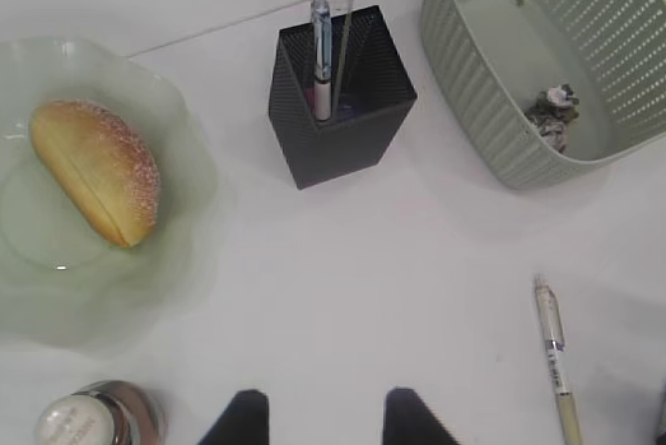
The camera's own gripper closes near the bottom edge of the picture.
Is the pen holder at (344,144) within a radius of 0.5 m around the gripper fingertips? Reply YES or NO.

YES

